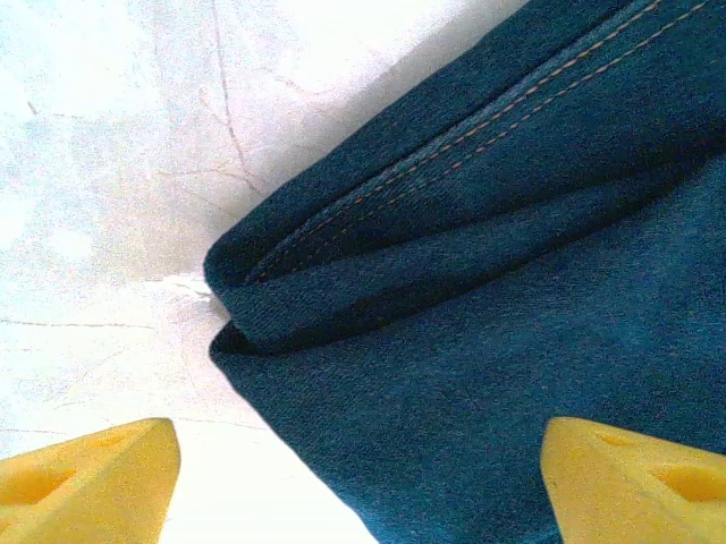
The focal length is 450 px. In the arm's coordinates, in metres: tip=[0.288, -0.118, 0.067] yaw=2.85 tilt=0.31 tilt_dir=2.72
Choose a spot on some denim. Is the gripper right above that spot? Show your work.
Denim: pixel (500, 261)
Spot straight below the gripper: (338, 389)
Offset right in the picture: about 0.046 m
Offset up in the picture: about 0.024 m
Picture right, in the arm's axes = (cos(yaw), sin(yaw)) = (cos(2.85), sin(2.85)) = (-0.958, 0.287)
Picture up, in the arm's axes = (-sin(yaw), cos(yaw)) = (-0.287, -0.958)
Move = offset right * picture right + offset up * picture up = 0.046 * (-0.958, 0.287) + 0.024 * (-0.287, -0.958) = (-0.051, -0.010) m
Goal = tip + move = (0.288, -0.118) + (-0.051, -0.010) = (0.237, -0.128) m
Distance to move = sqrt((-0.051)^2 + (-0.010)^2) = 0.052 m
Lined up (within 0.02 m)? 0.052 >= 0.02, so no
